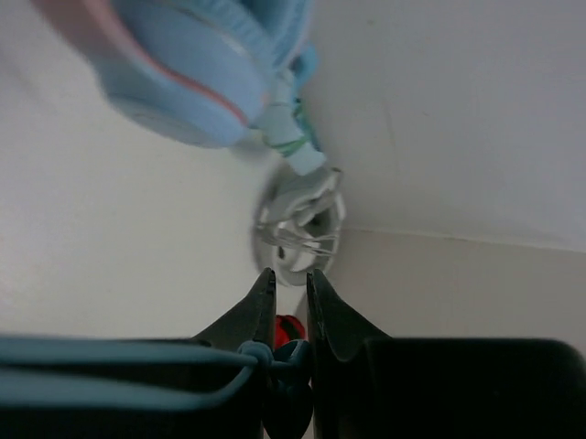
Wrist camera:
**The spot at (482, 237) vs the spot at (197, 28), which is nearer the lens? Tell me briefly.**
the spot at (197, 28)

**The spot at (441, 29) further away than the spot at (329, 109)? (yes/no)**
No

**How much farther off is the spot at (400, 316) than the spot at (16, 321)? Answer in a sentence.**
Depth difference is 46 centimetres.

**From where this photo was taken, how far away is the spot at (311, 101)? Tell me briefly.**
70 centimetres.

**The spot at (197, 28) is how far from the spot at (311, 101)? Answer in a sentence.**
That's roughly 53 centimetres.

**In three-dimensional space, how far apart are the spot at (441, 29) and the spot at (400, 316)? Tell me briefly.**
Roughly 54 centimetres.

